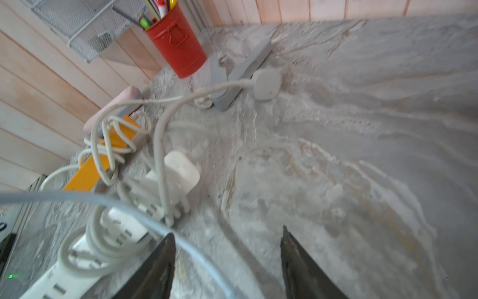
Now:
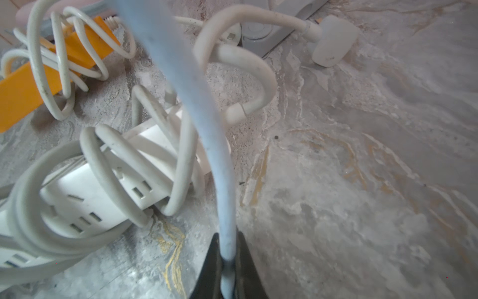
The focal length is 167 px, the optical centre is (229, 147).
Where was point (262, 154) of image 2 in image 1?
[232, 173]
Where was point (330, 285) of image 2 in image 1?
[278, 251]
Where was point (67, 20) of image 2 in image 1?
[110, 124]
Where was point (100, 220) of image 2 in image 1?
[131, 235]
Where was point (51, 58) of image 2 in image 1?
[103, 149]
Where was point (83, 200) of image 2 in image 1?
[120, 223]
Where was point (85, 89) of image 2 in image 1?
[123, 161]
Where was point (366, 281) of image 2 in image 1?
[302, 241]
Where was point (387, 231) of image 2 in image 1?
[314, 203]
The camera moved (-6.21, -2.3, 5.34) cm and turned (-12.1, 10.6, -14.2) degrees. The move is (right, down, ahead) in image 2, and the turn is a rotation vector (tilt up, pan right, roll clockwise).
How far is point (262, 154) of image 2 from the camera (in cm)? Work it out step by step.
Same point in image 1: (232, 173)
Lens distortion: small
Without the rotation = (232, 173) rotated by (12.1, -10.6, 14.2) degrees = (199, 134)
Shift in x = 199 - 262 = -63 px
Pixels from centre = 199 - 229 = -30 px
Depth = (focal length * move right - pixels from centre * move ahead) / shift = (167 * (-6.21) - (-30) * 5.34) / (-63) = (-1037.07 - (-160.2)) / (-63) = -876.87 / (-63) = 13.9 cm
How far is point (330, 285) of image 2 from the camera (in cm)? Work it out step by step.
Same point in image 1: (278, 251)
Lens distortion: small, but non-square pixels can throw off triangulation
Estimated depth ≈ 9.6 cm
